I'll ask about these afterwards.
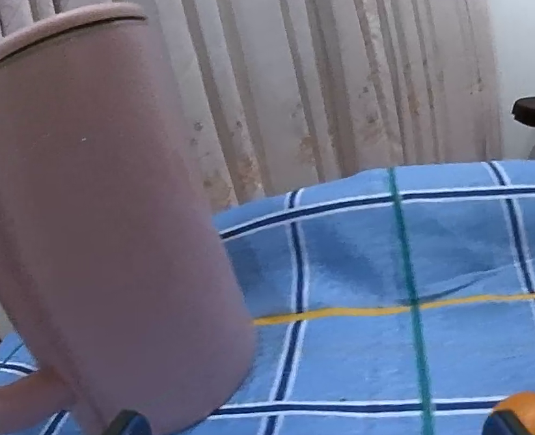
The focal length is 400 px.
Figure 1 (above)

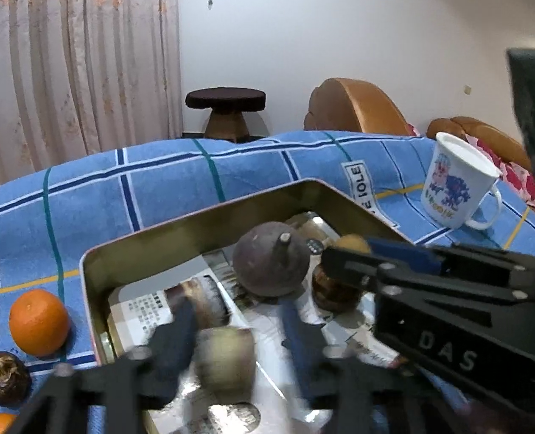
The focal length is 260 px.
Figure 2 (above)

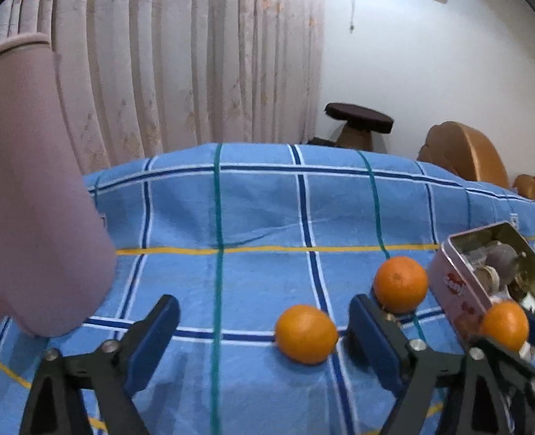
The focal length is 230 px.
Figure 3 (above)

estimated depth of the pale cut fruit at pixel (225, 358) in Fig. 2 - 0.096 metres.
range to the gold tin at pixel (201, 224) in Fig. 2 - 0.179 metres.
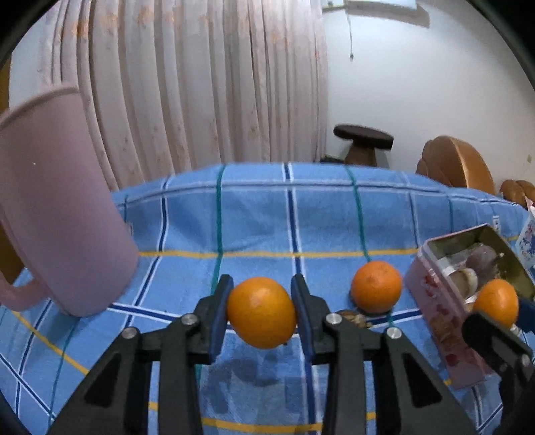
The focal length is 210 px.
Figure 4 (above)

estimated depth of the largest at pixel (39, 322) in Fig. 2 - 0.100 metres.
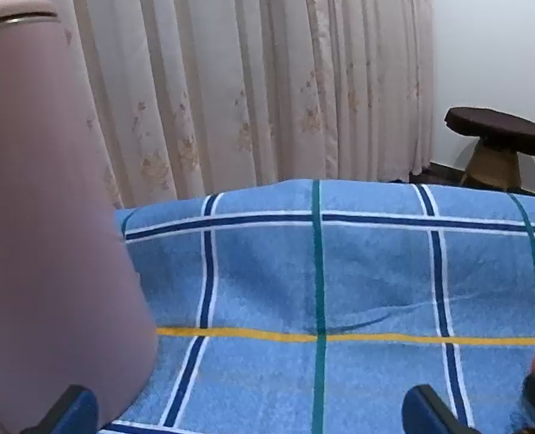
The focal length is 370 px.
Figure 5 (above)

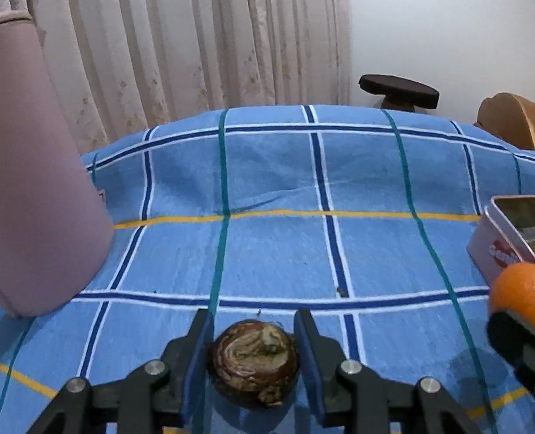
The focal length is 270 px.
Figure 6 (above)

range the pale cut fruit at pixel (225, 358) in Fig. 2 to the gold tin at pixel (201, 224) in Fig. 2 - 0.103 metres.
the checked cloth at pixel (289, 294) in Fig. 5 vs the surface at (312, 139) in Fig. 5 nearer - The checked cloth at pixel (289, 294) in Fig. 5.
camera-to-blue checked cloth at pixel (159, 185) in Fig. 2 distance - 0.204 metres.
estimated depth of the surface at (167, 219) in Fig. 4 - 0.234 metres.
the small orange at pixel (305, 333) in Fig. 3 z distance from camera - 0.118 metres.
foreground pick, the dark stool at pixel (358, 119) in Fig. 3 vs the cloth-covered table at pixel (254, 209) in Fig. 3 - The cloth-covered table.
